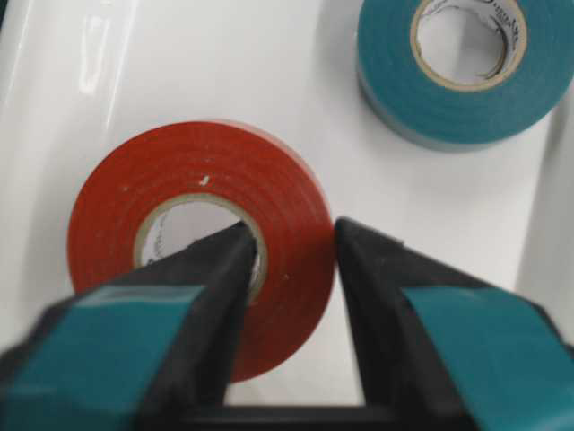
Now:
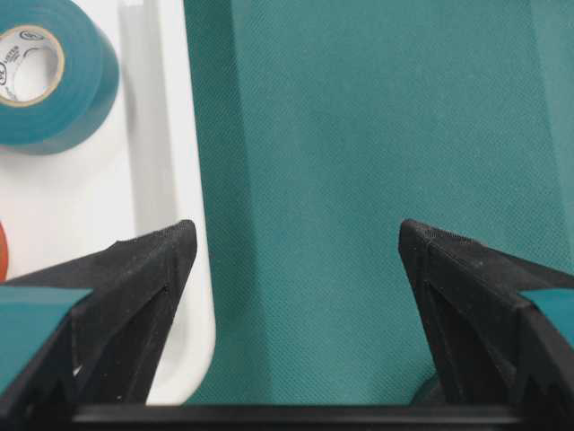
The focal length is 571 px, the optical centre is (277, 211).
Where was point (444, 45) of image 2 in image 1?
out of view
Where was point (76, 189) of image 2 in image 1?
[456, 206]
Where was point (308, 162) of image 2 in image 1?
out of view
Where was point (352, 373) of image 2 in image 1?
out of view
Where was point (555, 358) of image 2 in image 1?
on the gripper
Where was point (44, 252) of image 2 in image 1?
hidden
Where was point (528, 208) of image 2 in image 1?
out of view
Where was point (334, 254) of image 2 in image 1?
out of view
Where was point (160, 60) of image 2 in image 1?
out of view
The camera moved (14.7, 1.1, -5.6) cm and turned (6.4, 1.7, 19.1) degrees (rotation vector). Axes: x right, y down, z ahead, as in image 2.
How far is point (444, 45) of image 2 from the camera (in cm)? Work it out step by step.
Same point in image 1: out of view, so can't triangulate
Depth by eye: about 24.9 cm
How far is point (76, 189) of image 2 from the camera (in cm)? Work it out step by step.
Same point in image 1: (456, 206)
Lens distortion: small
Without the rotation = (456, 206) rotated by (-6.4, -1.7, -19.1) degrees = (437, 213)
Parallax in x = 437 - 76 = 361 px
Pixels from centre = 437 - 277 = 160 px
Depth = (focal length * move right - pixels from centre * move ahead) / parallax = (571 * 14.7 - 160 * (-5.6)) / 361 = (8393.7 - (-896)) / 361 = 9289.7 / 361 = 25.7 cm
